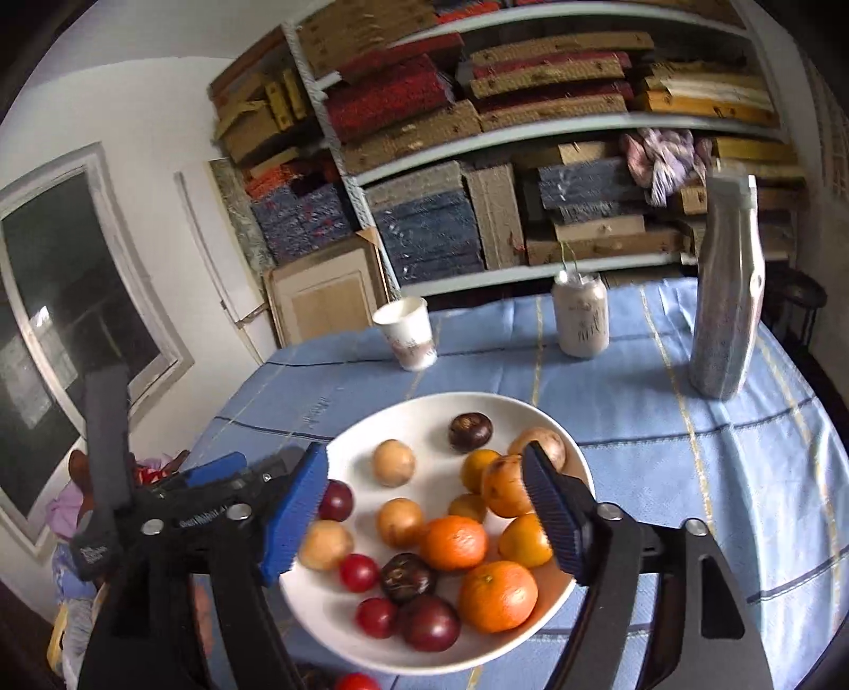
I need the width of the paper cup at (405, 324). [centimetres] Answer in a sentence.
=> A grasp on the paper cup at (405, 324) requires a jaw opening of about 5.9 centimetres.
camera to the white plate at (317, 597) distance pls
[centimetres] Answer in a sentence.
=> The z-distance from the camera to the white plate at (317, 597) is 19.2 centimetres.
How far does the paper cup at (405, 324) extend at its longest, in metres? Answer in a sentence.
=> The object referred to as the paper cup at (405, 324) is roughly 0.101 metres long.
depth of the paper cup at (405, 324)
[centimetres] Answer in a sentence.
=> Along the camera's viewing axis, the paper cup at (405, 324) is 40.8 centimetres out.
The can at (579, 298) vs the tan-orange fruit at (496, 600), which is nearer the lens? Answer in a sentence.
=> Comparing the can at (579, 298) and the tan-orange fruit at (496, 600), the smaller distance from the camera belongs to the tan-orange fruit.
